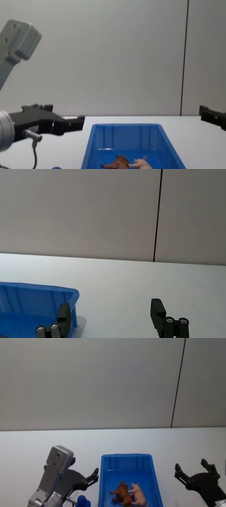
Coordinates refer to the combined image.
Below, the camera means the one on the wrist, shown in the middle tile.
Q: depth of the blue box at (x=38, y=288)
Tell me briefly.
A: I'd estimate 34.6 cm.
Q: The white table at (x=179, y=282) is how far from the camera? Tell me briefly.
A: 48.5 cm or so.
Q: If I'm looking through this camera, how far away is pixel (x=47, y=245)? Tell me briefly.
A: Roughly 61.8 cm from the viewpoint.
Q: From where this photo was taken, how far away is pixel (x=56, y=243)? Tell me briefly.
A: It's 61.0 cm away.
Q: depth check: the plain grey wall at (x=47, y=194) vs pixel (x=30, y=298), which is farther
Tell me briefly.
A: The plain grey wall at (x=47, y=194).
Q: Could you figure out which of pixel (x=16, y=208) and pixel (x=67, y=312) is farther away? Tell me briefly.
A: Pixel (x=16, y=208).
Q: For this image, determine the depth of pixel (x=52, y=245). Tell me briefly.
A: Its depth is about 61.6 cm.
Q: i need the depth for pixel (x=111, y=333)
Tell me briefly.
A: The camera is 34.2 cm from pixel (x=111, y=333).
